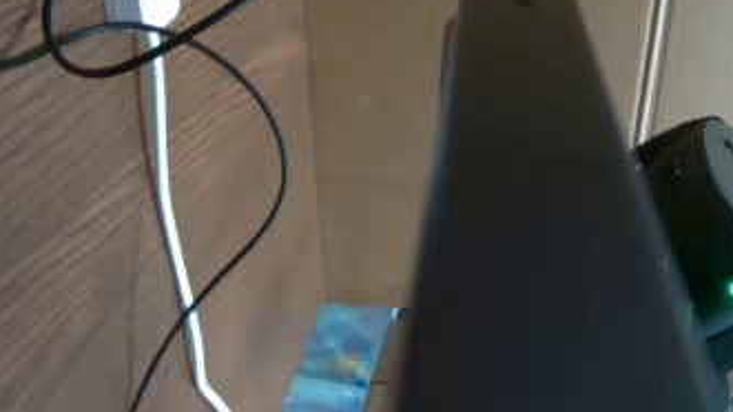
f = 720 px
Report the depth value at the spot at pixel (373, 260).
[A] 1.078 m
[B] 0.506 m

A

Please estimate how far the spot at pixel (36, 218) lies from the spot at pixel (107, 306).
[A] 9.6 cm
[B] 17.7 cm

A

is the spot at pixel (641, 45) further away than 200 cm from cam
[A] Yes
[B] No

B

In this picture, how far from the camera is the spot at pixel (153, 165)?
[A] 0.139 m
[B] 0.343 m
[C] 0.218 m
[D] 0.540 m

D

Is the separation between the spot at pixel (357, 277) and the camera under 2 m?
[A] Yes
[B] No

A

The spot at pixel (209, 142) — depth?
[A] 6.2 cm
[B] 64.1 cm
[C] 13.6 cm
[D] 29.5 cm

B

